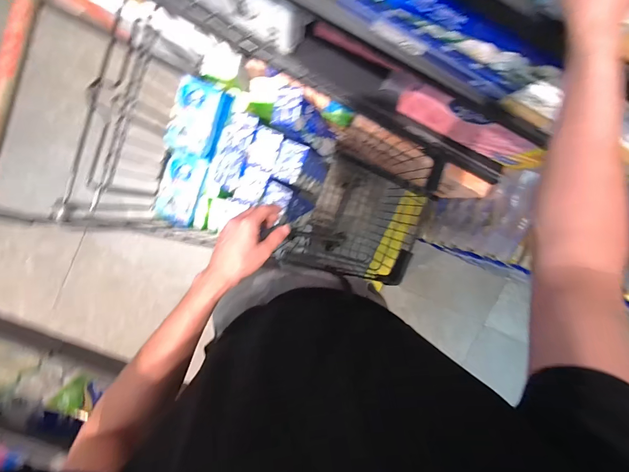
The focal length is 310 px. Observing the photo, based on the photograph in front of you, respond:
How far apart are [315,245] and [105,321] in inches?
36.78

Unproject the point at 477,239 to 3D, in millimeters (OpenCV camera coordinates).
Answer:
(488, 10, 936)

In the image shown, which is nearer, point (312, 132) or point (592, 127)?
point (592, 127)

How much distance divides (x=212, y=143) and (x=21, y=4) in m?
0.310

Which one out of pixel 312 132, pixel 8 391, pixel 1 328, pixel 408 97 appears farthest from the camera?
pixel 1 328

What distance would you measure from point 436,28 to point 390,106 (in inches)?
16.72

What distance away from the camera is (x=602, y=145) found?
0.295 metres

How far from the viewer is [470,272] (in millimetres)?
1359

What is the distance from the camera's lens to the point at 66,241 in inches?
50.45

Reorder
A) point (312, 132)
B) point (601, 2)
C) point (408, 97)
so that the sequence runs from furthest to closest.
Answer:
point (408, 97) → point (312, 132) → point (601, 2)

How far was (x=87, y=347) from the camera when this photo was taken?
4.287 ft

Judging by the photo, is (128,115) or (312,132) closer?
(128,115)

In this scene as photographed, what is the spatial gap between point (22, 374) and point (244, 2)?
1.374 metres

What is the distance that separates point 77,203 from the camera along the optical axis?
519 mm

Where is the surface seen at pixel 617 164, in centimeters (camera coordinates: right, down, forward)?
(28.6, -6.7, 29.6)

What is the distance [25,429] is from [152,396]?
1.058m

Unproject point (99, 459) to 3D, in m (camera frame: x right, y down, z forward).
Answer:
(-0.219, 0.228, 0.320)

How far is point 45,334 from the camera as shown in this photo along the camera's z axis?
1.273 m

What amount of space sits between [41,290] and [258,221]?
1367mm

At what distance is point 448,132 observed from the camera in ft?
2.789

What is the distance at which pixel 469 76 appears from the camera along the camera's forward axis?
52.0cm

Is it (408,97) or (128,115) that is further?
(408,97)

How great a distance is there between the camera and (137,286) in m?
1.321
